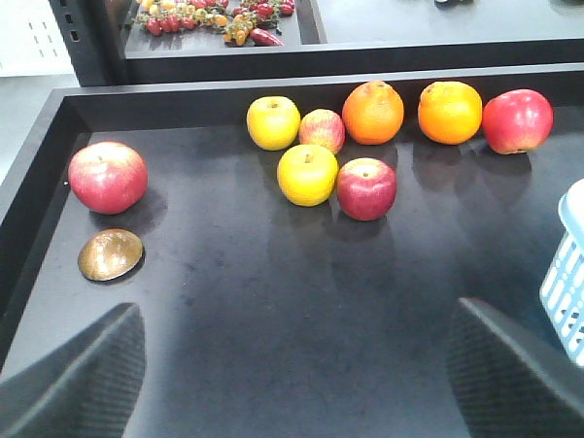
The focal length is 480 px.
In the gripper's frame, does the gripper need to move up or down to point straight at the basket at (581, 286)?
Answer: down
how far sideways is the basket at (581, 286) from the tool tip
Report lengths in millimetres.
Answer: right 258
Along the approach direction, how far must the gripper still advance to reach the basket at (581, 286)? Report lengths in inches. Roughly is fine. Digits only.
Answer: 11
